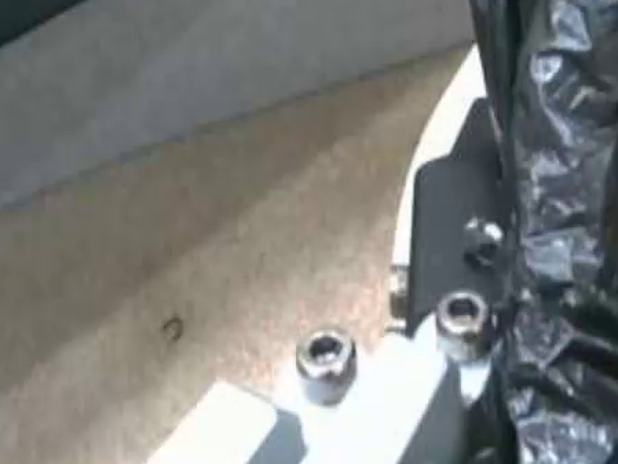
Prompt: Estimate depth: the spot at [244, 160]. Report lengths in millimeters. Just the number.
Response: 563

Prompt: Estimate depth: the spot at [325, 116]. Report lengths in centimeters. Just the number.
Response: 57.0

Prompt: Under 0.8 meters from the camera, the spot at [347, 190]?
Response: Yes

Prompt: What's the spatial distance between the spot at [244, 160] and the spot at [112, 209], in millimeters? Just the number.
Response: 107

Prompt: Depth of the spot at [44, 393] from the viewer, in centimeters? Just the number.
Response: 50.5

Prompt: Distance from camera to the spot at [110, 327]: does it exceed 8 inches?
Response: Yes

